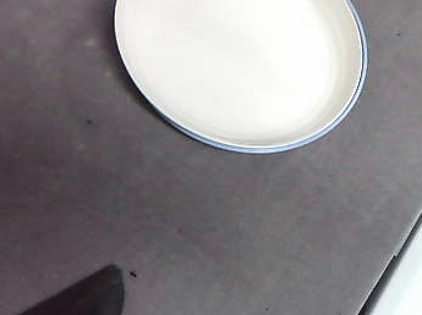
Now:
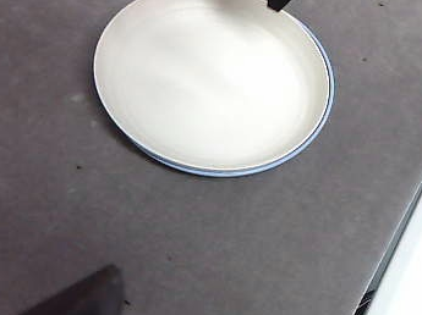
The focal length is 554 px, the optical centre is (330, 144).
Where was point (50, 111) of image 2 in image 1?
[61, 55]
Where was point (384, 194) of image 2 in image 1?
[405, 185]
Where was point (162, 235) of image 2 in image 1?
[173, 205]
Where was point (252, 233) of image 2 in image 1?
[267, 213]
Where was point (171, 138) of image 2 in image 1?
[190, 101]
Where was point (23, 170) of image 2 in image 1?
[30, 119]
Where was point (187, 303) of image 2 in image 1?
[195, 281]
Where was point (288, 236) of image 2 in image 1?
[303, 219]
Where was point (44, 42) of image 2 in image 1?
out of view
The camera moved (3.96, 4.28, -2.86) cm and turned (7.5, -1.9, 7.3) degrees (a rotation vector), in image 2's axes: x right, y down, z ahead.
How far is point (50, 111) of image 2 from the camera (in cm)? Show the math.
Same point in image 1: (61, 55)
Lens distortion: small
Without the rotation = (61, 55) rotated by (-7.5, 1.9, -7.3) degrees = (81, 162)
Shift in y = 162 - 111 = 51 px
Pixels from centre = 162 - 144 = 18 px
Depth = (focal length * move down - pixels from centre * move ahead) / shift = (554 * 4.28 - 18 * (-2.86)) / 51 = (2371.12 - (-51.48)) / 51 = 2422.6 / 51 = 47.5 cm
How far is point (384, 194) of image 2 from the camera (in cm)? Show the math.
Same point in image 1: (405, 185)
Lens distortion: small
Without the rotation = (405, 185) rotated by (-7.5, 1.9, -7.3) degrees = (435, 248)
Shift in y = 248 - 194 = 54 px
Pixels from centre = 248 - 144 = 104 px
Depth = (focal length * move down - pixels from centre * move ahead) / shift = (554 * 4.28 - 104 * (-2.86)) / 54 = (2371.12 - (-297.44)) / 54 = 2668.56 / 54 = 49.4 cm
